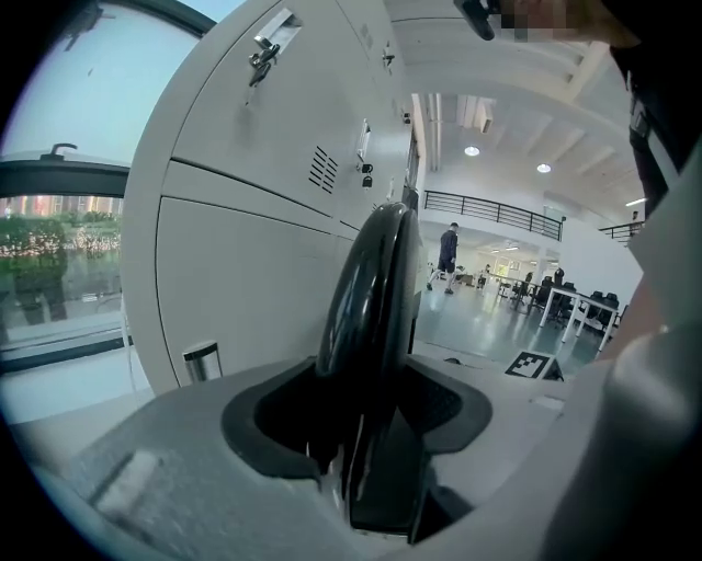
farthest of the spot at pixel 316,282 and the spot at pixel 430,350 ... spot at pixel 430,350
farther from viewpoint the spot at pixel 276,250 vs the spot at pixel 468,201 ... spot at pixel 468,201
the spot at pixel 480,146 observed depth (meters) ... 4.18
the spot at pixel 450,134 depth (from camera) (meters) ... 4.18
the spot at pixel 426,214 depth (meters) ... 6.62
